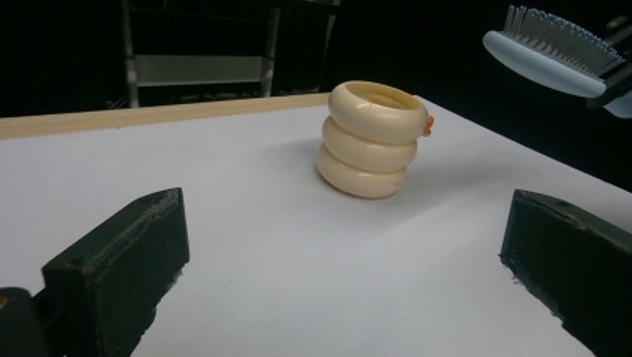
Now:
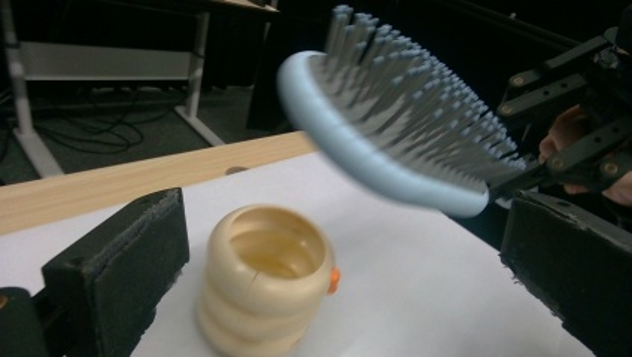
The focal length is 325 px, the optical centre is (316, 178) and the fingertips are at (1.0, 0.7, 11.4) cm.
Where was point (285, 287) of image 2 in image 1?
[392, 113]
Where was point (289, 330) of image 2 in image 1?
[393, 166]
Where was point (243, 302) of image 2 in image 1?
[361, 130]
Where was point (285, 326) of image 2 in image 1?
[390, 158]
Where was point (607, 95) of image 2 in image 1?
out of view
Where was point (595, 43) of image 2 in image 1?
out of view
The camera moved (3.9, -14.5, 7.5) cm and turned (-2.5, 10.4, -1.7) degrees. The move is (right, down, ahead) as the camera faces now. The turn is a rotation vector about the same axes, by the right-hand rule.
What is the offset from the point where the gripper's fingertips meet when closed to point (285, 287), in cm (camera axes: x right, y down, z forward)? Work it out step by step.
Match in image 1: (392, 113)
Lens distortion: small
Corrected for the turn = (392, 113) rotated by (2.5, -10.4, 1.7) degrees = (334, 101)
Shift in y = 101 - 287 = -186 px
Pixels from centre = 101 - 178 = -77 px
Depth = (focal length * move down - pixels from centre * move ahead) / shift = (325 * (-14.5) - (-77) * 7.5) / (-186) = (-4712.5 - (-577.5)) / (-186) = -4135 / (-186) = 22.2 cm
Right of the camera = (x - centre x) * depth / focal length = (285 - 316) * 22.2 / 325 = -2.1 cm
Down from the camera = (y - centre y) * depth / focal length = (287 - 178) * 22.2 / 325 = 7.4 cm
From the fingertips = (right, down, depth) - fingertips = (-2.1, 7.4, 22.2) - (1.0, 0.7, 11.4) = (-3.1, 6.7, 10.8) cm
Would the fingertips close on that exact spot? no
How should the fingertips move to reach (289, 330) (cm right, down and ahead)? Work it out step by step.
Match in image 1: (393, 166)
Lens distortion: small
Corrected for the turn = (393, 166) rotated by (2.5, -10.4, 1.7) degrees = (333, 154)
Shift in y = 154 - 330 = -176 px
Pixels from centre = 154 - 178 = -24 px
Depth = (focal length * move down - pixels from centre * move ahead) / shift = (325 * (-14.5) - (-24) * 7.5) / (-176) = (-4712.5 - (-180)) / (-176) = -4532.5 / (-176) = 25.8 cm
Right of the camera ≈ -2.1 cm
Down from the camera ≈ 12.2 cm
From the fingertips = (right, down, depth) - fingertips = (-2.1, 12.2, 25.8) - (1.0, 0.7, 11.4) = (-3.1, 11.5, 14.4) cm
Would the fingertips close on that exact spot? no
